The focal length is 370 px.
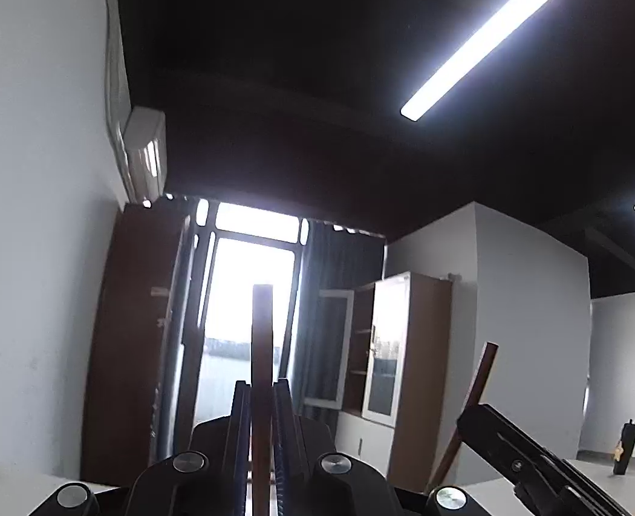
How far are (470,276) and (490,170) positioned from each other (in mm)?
987

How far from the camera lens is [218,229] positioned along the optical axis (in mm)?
3437

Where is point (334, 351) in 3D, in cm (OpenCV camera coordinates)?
(15.6, 81.1, 320.0)

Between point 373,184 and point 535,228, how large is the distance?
4.834 ft

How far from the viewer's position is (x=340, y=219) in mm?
3497

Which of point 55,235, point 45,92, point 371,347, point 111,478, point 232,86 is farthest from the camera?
point 371,347

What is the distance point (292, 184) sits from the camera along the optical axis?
325.3cm

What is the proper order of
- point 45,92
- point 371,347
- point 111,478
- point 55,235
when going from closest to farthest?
point 45,92
point 55,235
point 111,478
point 371,347

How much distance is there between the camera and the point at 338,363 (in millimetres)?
3149

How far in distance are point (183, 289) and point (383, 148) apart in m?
2.04

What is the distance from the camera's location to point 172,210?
220.8 centimetres

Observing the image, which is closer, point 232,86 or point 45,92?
point 45,92

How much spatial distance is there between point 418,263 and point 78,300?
2.57 meters

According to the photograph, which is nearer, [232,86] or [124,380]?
[124,380]

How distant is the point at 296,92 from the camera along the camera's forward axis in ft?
7.64

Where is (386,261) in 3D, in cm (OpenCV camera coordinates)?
(68.5, 2.7, 363.9)

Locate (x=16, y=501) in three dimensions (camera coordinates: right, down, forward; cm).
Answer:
(-53.8, 43.7, 39.6)

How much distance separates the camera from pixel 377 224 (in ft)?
11.68

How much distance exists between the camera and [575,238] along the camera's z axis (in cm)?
287.2

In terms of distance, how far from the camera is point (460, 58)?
4.517 ft

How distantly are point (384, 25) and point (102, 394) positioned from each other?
2633 millimetres

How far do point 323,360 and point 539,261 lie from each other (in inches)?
80.99

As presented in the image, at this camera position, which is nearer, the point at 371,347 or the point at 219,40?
the point at 219,40
